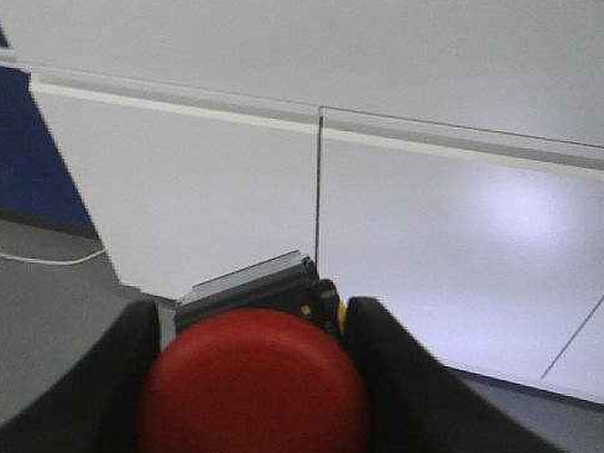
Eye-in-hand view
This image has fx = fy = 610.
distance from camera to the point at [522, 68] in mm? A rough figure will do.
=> Approx. 546 mm.
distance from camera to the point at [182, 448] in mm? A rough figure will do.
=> Approx. 92 mm.
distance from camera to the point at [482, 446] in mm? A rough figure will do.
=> Approx. 75 mm.
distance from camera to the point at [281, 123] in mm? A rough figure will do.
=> Approx. 682 mm.
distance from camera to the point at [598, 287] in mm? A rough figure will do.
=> Approx. 793 mm.
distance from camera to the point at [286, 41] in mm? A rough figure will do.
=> Approx. 584 mm.
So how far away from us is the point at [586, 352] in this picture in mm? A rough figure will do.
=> Approx. 941 mm.
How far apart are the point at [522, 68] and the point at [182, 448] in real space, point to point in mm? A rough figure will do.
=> Approx. 528 mm.
